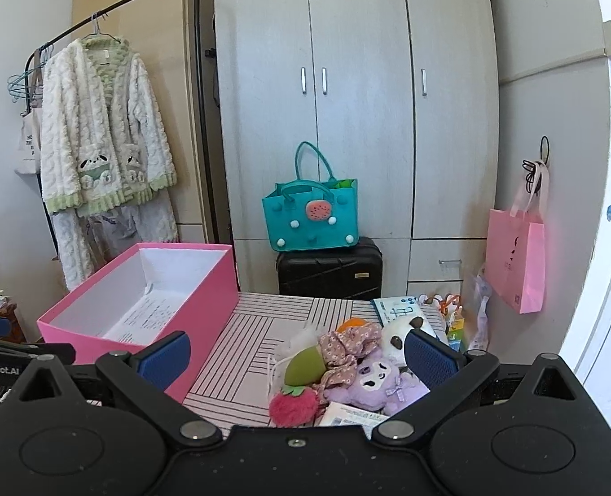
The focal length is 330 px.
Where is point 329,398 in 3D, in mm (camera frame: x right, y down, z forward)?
(28, 169, 352)

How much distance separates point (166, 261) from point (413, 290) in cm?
103.9

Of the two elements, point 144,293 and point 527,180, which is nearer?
point 144,293

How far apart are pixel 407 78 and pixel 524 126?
43.9cm

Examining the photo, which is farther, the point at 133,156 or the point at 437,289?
the point at 437,289

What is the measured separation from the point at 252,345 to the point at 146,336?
181mm

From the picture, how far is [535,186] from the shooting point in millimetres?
783

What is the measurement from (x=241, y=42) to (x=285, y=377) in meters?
1.135

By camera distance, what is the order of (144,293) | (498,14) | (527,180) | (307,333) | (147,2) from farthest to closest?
1. (147,2)
2. (498,14)
3. (527,180)
4. (144,293)
5. (307,333)

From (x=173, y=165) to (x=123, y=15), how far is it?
80.1cm

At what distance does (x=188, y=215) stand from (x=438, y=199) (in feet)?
3.441

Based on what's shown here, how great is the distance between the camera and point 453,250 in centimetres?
125.5

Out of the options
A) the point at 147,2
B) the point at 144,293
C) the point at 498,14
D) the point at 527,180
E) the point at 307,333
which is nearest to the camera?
the point at 307,333

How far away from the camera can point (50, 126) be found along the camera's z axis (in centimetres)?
77.1

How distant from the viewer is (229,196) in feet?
4.101

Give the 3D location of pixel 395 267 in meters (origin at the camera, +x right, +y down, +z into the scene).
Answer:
(0.360, 0.075, 1.305)

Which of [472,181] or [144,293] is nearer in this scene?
[144,293]

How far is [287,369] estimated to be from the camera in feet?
1.223

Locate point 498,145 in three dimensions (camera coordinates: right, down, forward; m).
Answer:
(0.754, -0.402, 1.107)

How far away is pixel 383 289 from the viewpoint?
1.348 meters

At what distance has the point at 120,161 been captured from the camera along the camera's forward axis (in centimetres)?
104.8

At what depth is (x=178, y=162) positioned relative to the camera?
132.8 cm

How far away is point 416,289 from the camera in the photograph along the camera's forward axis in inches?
52.59
